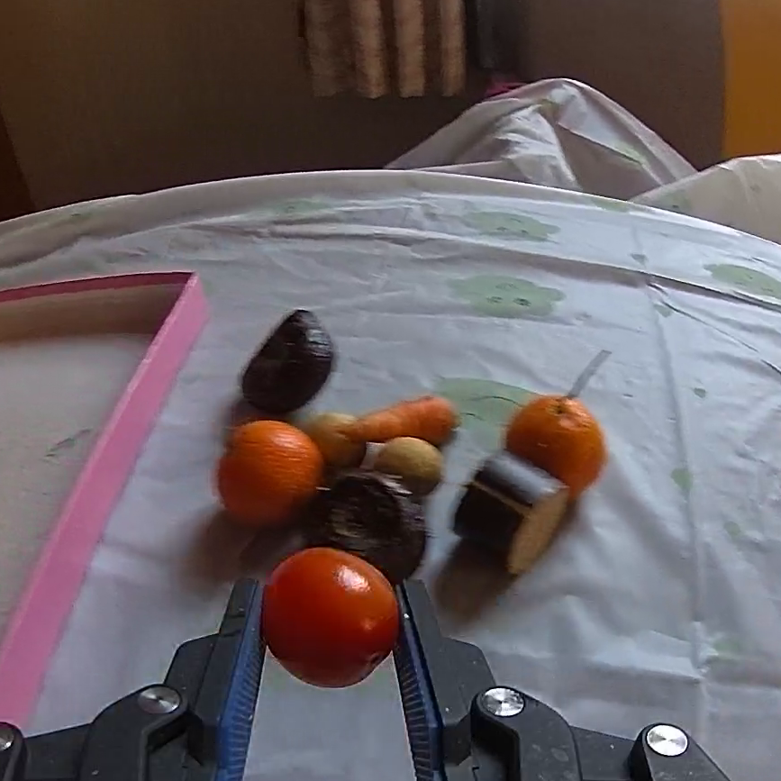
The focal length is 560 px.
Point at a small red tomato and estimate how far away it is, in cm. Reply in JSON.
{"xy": [328, 611], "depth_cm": 10.2}
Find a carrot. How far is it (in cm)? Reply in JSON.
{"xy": [428, 416], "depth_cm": 21.5}
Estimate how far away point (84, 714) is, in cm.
15.8
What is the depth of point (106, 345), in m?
0.306
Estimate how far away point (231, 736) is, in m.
0.073
